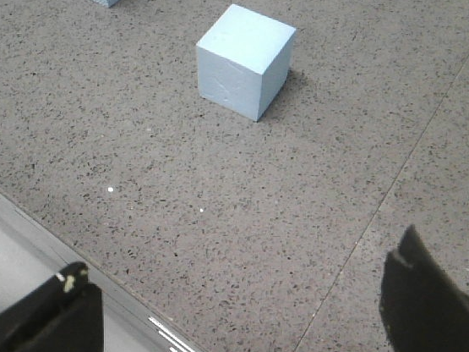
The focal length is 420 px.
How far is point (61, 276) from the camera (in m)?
0.10
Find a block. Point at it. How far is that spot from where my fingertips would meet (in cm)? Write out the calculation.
Where the fingertips would meet: pixel (240, 289), depth ~ 11.7 cm
Block: pixel (244, 51), depth ~ 32.4 cm
Ahead = object depth - fingertip depth = 32.4 - 11.7 = 20.7 cm
Right of the fingertips ~ 0.9 cm
Down from the fingertips ~ -12.8 cm
Distance = sqrt(ahead**2 + right**2 + down**2) = sqrt(20.7**2 + 0.9**2 + (-12.8)**2) = 24.4 cm
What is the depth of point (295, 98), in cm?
37.7
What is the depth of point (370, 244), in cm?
30.7
